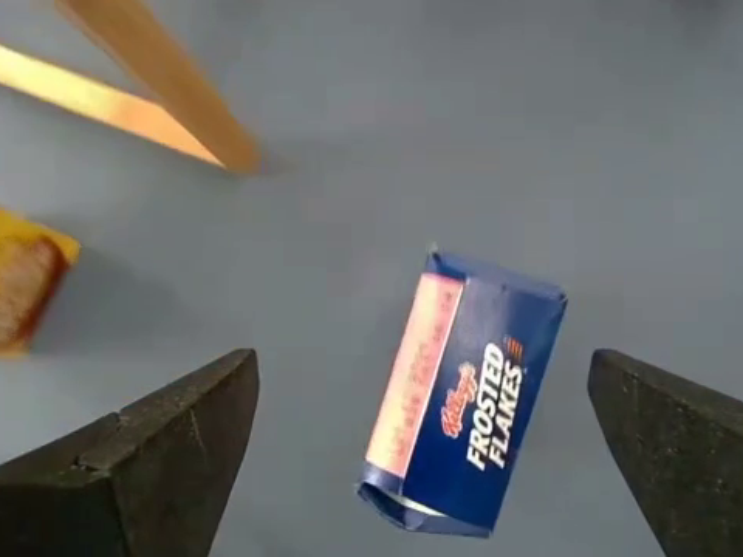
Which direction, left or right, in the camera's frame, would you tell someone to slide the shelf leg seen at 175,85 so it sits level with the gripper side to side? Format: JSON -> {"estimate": "right"}
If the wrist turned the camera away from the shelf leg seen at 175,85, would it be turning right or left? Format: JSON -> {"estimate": "right"}
